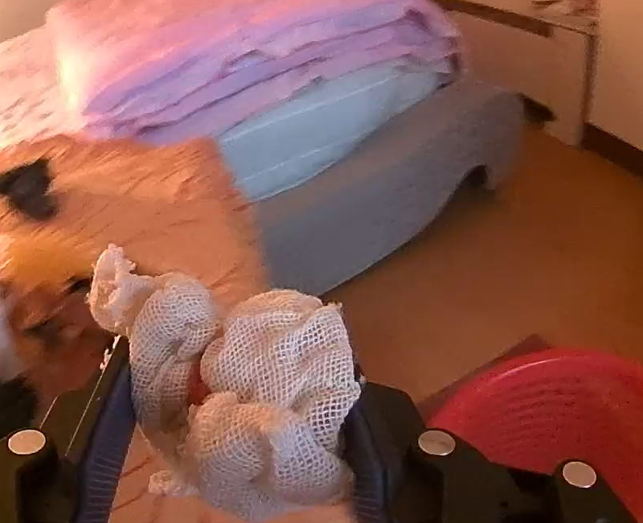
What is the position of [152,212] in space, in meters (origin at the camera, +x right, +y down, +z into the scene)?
(-0.134, -0.039, 0.376)

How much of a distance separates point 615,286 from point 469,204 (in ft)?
1.499

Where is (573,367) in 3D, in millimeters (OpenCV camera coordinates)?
(169, 70, 292)

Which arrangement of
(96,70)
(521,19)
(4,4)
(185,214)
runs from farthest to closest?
(4,4) → (521,19) → (96,70) → (185,214)

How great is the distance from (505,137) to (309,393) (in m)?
1.268

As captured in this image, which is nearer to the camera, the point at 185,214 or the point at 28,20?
the point at 185,214

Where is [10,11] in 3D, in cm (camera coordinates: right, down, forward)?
(-223.7, -185.9, 279.1)

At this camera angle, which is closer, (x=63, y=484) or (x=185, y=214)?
(x=63, y=484)

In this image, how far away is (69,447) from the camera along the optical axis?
74 mm

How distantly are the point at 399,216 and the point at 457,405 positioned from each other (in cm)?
85.3

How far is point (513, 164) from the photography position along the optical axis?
1.300 m

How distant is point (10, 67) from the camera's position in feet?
4.715

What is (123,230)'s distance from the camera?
1.184ft

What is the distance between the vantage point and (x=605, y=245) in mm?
1131

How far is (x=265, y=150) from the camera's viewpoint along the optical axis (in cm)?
93.2

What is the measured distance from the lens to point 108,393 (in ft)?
0.290

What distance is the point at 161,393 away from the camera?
0.100m

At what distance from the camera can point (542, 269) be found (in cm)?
110.5

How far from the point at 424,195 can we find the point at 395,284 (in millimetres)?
213

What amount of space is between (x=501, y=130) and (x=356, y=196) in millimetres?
486

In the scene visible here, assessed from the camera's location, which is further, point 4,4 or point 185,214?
point 4,4

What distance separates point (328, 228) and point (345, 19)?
43.6 centimetres

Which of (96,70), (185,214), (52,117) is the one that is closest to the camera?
(185,214)
